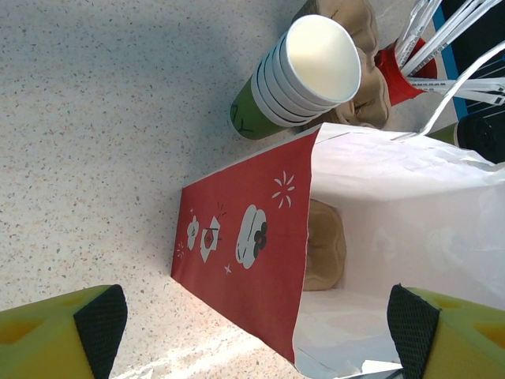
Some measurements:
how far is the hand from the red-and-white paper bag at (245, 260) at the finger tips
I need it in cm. Approximately 10.0 centimetres.
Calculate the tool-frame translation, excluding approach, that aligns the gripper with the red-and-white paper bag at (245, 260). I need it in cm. Left: 0.8 centimetres, down: 5.4 centimetres.
